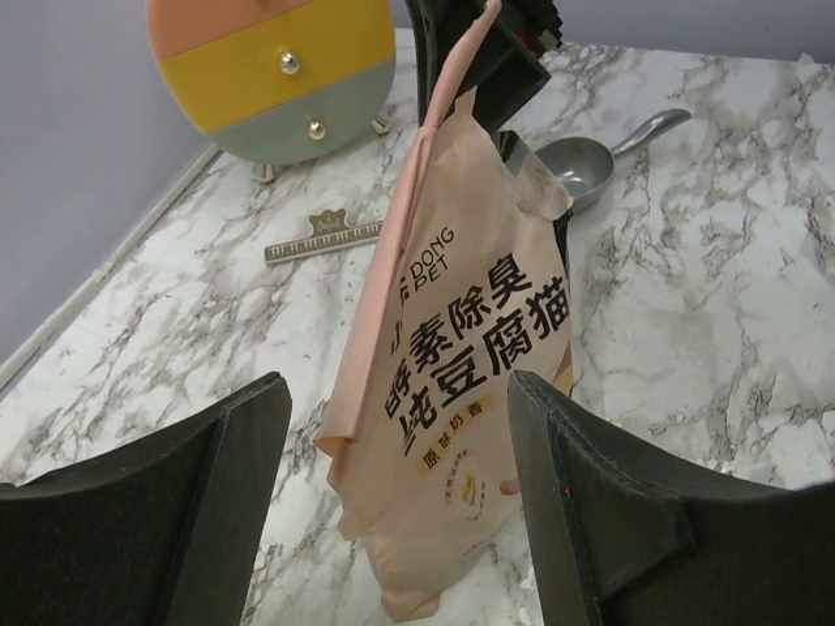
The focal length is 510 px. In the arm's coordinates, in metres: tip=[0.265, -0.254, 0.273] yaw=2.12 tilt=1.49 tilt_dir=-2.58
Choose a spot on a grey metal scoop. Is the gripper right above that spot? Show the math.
Grey metal scoop: at (581, 162)
Where the gripper would land: (462, 512)
Error right in the picture ≈ 0.130 m
Error up in the picture ≈ 0.353 m
Picture right, in the arm's axes = (cos(yaw), sin(yaw)) = (cos(2.12), sin(2.12)) = (-0.522, 0.853)
Picture up, in the arm's axes = (-sin(yaw), cos(yaw)) = (-0.853, -0.522)
Move = error right × picture right + error up × picture up = 0.130 × (-0.522, 0.853) + 0.353 × (-0.853, -0.522) = (-0.369, -0.073) m
Goal = tip + move = (0.265, -0.254) + (-0.369, -0.073) = (-0.104, -0.327) m
Length of the move = √((-0.369)² + (-0.073)²) = 0.376 m
Lined up (within 0.02 m)? 0.376 ≥ 0.02, so no
